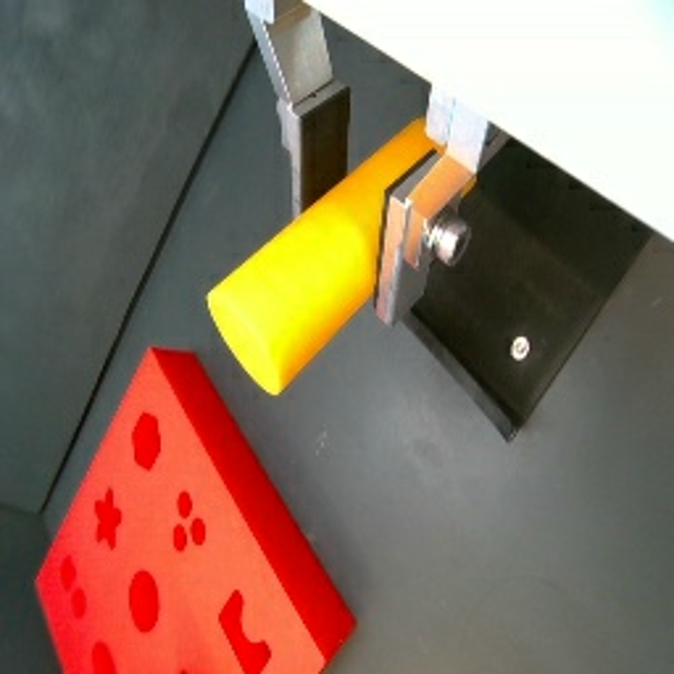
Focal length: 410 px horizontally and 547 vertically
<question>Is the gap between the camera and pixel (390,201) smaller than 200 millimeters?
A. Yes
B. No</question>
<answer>A</answer>
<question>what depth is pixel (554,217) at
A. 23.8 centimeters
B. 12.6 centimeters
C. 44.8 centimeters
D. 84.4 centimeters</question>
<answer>A</answer>
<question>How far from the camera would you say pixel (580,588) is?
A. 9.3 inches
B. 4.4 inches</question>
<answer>A</answer>
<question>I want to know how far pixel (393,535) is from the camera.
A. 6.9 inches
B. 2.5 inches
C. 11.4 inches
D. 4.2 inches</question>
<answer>C</answer>
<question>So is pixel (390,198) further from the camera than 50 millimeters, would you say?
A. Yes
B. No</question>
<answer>A</answer>
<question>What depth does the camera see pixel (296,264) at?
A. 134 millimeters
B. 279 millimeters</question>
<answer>A</answer>
